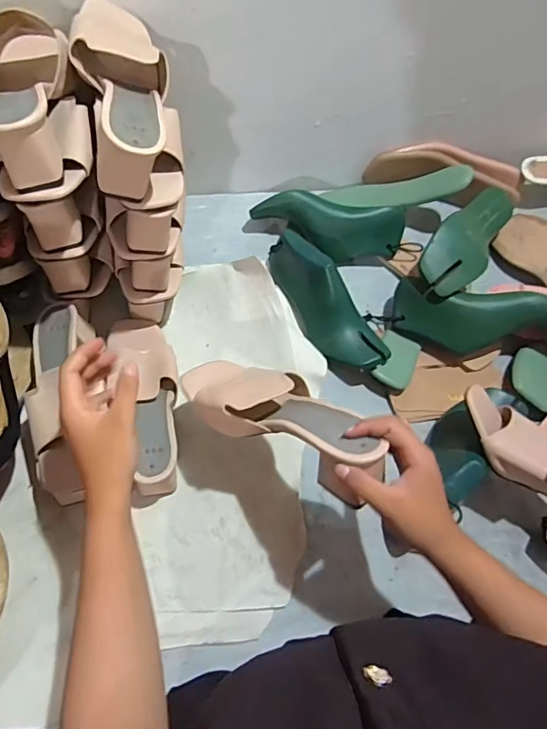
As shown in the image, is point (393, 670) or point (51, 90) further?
point (51, 90)

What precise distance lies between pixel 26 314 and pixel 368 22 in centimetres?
54.6

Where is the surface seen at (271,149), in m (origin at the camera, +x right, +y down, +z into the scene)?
(-0.006, -0.321, 0.737)

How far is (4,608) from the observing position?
49.7cm

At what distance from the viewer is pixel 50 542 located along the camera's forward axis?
0.541m

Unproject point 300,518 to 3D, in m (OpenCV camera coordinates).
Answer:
(0.028, 0.177, 0.574)

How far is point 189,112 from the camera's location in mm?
643

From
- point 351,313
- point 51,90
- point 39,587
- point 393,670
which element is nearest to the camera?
point 393,670

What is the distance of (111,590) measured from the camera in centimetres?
37.0

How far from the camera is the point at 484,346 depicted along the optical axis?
70.8 centimetres

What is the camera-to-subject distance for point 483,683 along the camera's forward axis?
27.6cm

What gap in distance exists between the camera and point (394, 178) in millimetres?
779

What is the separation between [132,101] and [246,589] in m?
0.518

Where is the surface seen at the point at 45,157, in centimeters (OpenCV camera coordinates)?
(-19.8, -17.8, 40.5)

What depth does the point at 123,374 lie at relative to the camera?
1.333 feet

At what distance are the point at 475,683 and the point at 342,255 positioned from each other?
22.72 inches

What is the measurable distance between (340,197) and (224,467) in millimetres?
476

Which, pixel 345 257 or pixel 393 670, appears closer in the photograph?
pixel 393 670

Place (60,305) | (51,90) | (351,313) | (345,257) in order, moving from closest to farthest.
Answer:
(51,90) → (60,305) → (351,313) → (345,257)

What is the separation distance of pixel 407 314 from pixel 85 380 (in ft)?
1.466

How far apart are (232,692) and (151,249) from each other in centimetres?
41.6

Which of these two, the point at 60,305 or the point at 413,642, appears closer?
the point at 413,642

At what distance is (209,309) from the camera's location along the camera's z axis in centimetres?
68.4
